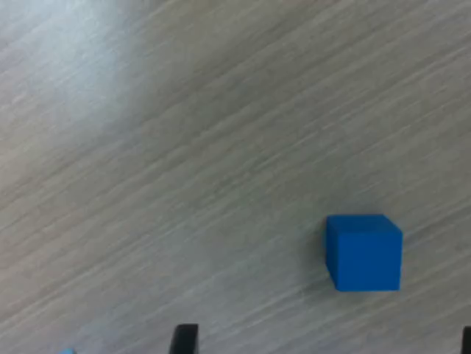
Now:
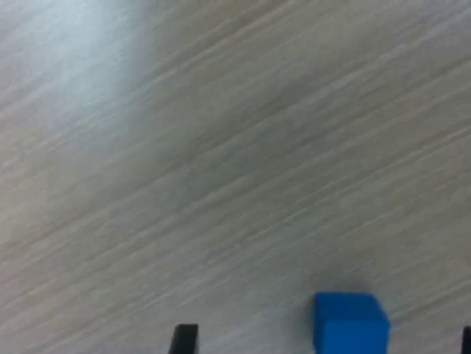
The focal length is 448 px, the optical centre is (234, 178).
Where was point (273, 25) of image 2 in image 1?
out of view
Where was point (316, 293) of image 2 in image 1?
[327, 216]
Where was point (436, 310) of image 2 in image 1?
[444, 228]
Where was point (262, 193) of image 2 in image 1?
[269, 120]
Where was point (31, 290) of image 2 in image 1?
[46, 228]
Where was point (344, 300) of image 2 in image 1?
[354, 220]
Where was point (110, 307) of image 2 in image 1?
[124, 241]
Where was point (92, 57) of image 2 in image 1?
out of view
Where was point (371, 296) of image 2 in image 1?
[380, 216]
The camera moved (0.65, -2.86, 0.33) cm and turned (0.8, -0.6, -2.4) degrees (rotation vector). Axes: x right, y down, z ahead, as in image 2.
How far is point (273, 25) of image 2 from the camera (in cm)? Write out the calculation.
In image 1: out of view, so can't triangulate
Depth ~ 18.3 cm
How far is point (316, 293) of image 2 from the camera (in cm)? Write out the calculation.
In image 1: (327, 216)
Lens distortion: small
With the camera's turn undone = (327, 216) rotated by (-0.8, 0.6, 2.4) degrees = (330, 226)
Disparity in y = 226 - 293 = -67 px
Pixels from centre = 226 - 178 = 48 px
Depth = (focal length * move down - pixels from centre * move ahead) / disparity = (448 * (-2.86) - 48 * 0.33) / (-67) = (-1281.28 - 15.84) / (-67) = -1297.12 / (-67) = 19.4 cm
